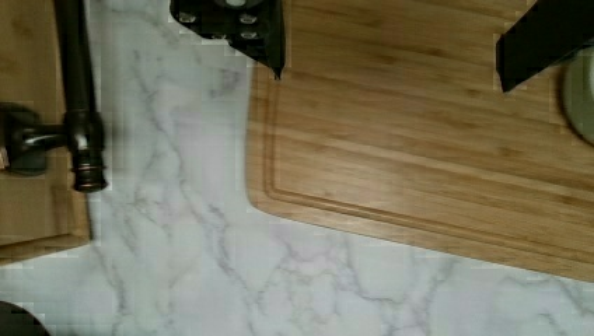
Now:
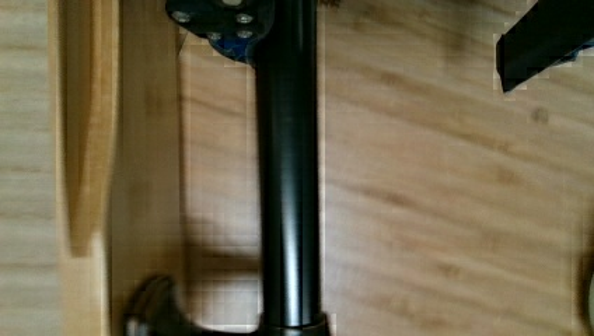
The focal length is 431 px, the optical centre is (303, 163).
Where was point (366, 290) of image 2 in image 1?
[423, 109]
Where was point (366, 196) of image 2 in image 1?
[417, 52]
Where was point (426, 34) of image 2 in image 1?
out of view
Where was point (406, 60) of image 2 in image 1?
out of view
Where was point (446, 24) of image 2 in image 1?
out of view
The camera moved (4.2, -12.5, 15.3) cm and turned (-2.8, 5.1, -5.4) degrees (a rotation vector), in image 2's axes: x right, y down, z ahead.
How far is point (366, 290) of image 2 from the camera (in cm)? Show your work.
Same point in image 1: (423, 109)
Lens distortion: small
Corrected for the turn = (423, 109) rotated by (2.8, -5.1, 5.4) degrees = (389, 98)
Parallax in y = 98 - 290 = -192 px
Pixels from centre = 98 - 163 = -65 px
Depth = (focal length × move down - pixels from centre × move ahead) / parallax = (431 × (-12.5) - (-65) × 15.3) / (-192) = (-5387.5 - (-994.5)) / (-192) = -4393 / (-192) = 22.9 cm
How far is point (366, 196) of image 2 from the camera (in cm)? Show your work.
Same point in image 1: (417, 52)
Lens distortion: small
Corrected for the turn = (417, 52) rotated by (2.8, -5.1, 5.4) degrees = (389, 41)
Parallax in y = 41 - 196 = -155 px
Pixels from centre = 41 - 163 = -122 px
Depth = (focal length × move down - pixels from centre × move ahead) / parallax = (431 × (-12.5) - (-122) × 15.3) / (-155) = (-5387.5 - (-1866.6)) / (-155) = -3520.9 / (-155) = 22.7 cm
